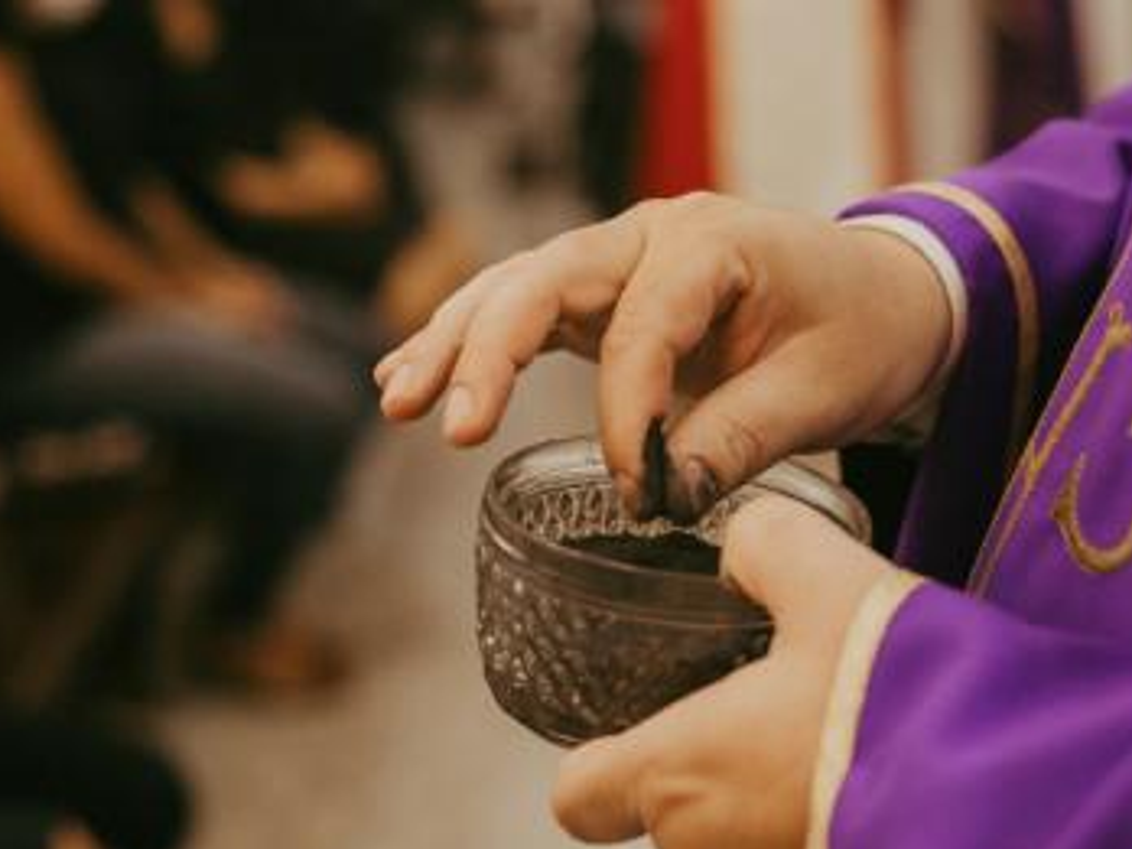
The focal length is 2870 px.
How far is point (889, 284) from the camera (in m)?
0.943
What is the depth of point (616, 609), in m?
0.805
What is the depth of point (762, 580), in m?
0.780
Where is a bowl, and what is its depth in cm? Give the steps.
Pixel: (606, 603)
Edge pixels: (476, 626), (866, 535)
Size in pixels = sqrt((866 - 476)**2 + (626 - 535)**2) = 400 px
Real size ~ 11.5 cm
Depth = focal length * real size / size in pixels = 2870 * 11.5 / 400 = 82.5 cm
